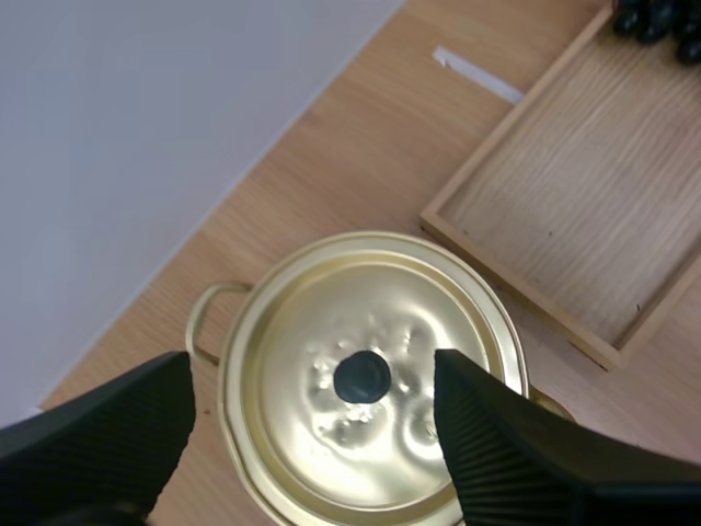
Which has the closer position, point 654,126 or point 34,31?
point 34,31

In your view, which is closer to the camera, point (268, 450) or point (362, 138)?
point (268, 450)

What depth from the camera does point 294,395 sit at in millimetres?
271

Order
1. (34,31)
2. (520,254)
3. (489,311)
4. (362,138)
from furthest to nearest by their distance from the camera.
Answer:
(362,138)
(520,254)
(489,311)
(34,31)

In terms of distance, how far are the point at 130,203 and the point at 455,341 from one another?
0.763 ft

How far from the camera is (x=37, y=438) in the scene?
6.3 centimetres

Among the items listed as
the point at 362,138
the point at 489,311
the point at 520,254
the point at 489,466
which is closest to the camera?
the point at 489,466

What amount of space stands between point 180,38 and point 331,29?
16.0 centimetres

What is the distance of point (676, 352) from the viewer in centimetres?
28.7

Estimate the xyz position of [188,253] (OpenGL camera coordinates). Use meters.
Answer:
(-0.163, 0.006, -0.409)

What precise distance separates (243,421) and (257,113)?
9.25 inches

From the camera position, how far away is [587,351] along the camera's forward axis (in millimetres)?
285

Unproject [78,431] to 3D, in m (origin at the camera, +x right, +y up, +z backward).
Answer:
(-0.046, -0.028, -0.069)

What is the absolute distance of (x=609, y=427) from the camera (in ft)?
0.934

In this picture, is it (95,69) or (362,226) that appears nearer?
(95,69)

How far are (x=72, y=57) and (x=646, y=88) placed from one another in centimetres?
39.6

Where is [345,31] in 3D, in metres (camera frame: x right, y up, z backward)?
(-0.011, 0.206, -0.380)

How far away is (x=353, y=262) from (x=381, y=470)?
0.127 metres

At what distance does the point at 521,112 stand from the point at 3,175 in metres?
0.363

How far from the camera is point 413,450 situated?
0.245 m

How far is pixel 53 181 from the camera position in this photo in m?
0.235

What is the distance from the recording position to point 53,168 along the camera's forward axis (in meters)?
0.230

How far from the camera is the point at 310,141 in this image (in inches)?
16.22
